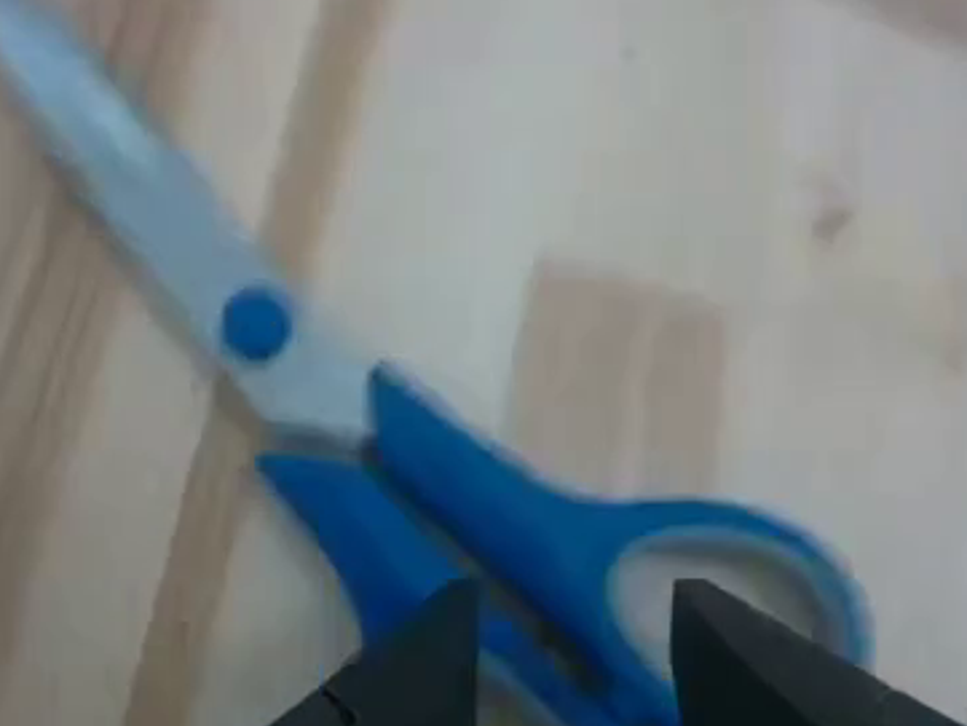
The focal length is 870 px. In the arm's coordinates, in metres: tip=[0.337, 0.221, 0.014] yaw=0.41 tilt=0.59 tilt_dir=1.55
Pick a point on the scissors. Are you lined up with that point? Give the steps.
Scissors: pixel (411, 464)
Where the gripper would land: (534, 614)
Offset right in the image ~ -0.018 m
Offset up in the image ~ 0.022 m
Image right, in the arm's axes = (cos(yaw), sin(yaw)) = (cos(0.41), sin(0.41)) = (0.917, 0.399)
Image up, in the arm's axes = (-sin(yaw), cos(yaw)) = (-0.399, 0.917)
Move = offset right * image right + offset up * image up = -0.018 * (0.917, 0.399) + 0.022 * (-0.399, 0.917) = (-0.025, 0.013) m
Goal = tip + move = (0.337, 0.221) + (-0.025, 0.013) = (0.312, 0.234) m
Length of the move = sqrt((-0.025)**2 + 0.013**2) = 0.028 m
Lined up (within 0.02 m)? 0.028 >= 0.02, so no
